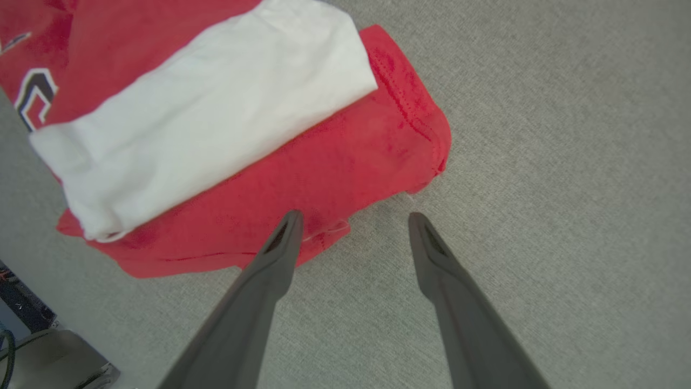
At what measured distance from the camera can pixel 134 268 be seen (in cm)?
14.9

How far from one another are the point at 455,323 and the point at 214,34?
161 mm

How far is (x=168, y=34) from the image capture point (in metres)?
0.141

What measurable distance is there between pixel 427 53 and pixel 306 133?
8.4 centimetres

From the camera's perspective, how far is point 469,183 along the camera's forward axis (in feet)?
0.510

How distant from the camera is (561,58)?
156 mm

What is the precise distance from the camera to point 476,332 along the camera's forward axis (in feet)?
0.203

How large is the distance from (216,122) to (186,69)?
30 millimetres

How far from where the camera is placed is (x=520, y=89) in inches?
6.08

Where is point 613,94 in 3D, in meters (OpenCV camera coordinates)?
(0.167, -0.061, 0.157)

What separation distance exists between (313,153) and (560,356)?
0.653 ft

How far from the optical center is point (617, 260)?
159 millimetres

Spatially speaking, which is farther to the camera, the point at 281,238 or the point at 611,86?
the point at 611,86

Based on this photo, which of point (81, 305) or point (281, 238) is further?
point (81, 305)

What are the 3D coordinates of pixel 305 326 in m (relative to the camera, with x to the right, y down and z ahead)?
(-0.025, 0.083, 0.164)

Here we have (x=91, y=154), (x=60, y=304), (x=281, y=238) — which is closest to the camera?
(x=281, y=238)

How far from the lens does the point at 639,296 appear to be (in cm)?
16.1

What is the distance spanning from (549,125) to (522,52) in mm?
46

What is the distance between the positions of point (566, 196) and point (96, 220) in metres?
0.258

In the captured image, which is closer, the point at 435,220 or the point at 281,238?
the point at 281,238

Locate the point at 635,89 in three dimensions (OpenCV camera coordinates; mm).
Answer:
(183, -65, 158)

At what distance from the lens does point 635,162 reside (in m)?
0.158

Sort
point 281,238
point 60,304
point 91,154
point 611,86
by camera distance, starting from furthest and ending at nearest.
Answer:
point 60,304 > point 611,86 > point 91,154 > point 281,238
